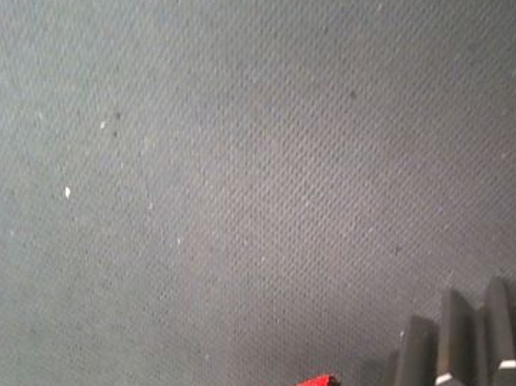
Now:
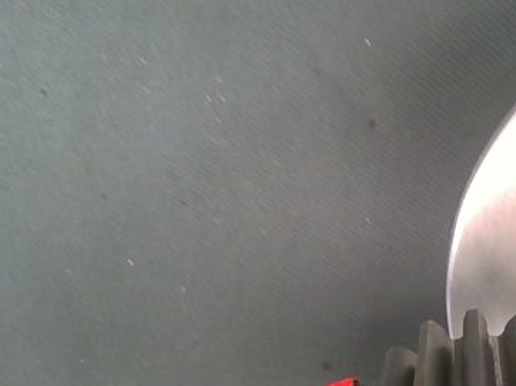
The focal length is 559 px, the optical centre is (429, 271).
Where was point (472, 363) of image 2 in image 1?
on the gripper
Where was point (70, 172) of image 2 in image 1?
[355, 213]
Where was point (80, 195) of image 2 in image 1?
[359, 245]
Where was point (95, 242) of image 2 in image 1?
[360, 307]
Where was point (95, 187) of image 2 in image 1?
[383, 239]
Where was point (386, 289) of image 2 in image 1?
out of view
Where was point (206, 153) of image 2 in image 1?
out of view
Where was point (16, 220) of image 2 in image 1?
[258, 265]
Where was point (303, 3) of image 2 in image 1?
out of view
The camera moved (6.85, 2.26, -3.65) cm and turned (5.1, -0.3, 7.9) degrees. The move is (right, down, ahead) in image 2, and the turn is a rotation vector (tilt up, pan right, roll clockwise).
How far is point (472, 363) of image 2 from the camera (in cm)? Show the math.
In image 1: it moves with the camera, so can't triangulate
Depth ~ 8.3 cm
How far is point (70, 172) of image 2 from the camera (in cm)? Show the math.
In image 1: (355, 213)
Lens distortion: too large to triangulate
Depth ~ 12.3 cm
